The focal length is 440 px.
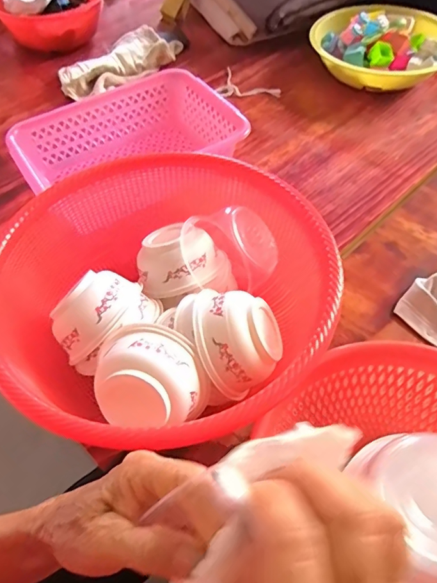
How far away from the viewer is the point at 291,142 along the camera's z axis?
744 mm

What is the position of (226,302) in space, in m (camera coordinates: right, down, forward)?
(0.007, 0.011, 0.417)

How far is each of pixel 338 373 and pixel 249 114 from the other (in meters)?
0.536

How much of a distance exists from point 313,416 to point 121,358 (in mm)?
193

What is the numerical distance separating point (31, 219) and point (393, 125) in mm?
603

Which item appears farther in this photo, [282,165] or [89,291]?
[282,165]

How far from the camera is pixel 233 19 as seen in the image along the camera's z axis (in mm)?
914

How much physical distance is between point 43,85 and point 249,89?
398 mm

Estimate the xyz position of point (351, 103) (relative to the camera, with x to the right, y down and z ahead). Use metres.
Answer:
(0.233, -0.328, 0.807)

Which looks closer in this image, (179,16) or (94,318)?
(94,318)

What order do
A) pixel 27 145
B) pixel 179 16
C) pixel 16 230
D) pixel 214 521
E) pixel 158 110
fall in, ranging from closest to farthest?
pixel 214 521, pixel 16 230, pixel 27 145, pixel 158 110, pixel 179 16

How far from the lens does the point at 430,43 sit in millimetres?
789

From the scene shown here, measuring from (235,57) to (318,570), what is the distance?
95.3 cm

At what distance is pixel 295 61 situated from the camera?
0.901 m

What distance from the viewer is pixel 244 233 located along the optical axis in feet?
1.566

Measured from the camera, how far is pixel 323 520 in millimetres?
166

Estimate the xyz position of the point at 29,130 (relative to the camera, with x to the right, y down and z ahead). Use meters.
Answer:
(-0.280, -0.235, 0.658)

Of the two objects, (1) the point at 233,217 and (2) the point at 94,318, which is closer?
(2) the point at 94,318

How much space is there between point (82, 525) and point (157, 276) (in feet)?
1.005

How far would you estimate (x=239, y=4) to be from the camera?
0.894 metres

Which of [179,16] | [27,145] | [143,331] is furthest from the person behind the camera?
[179,16]

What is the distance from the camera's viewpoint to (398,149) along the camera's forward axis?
2.382 ft

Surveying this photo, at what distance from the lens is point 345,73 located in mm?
790
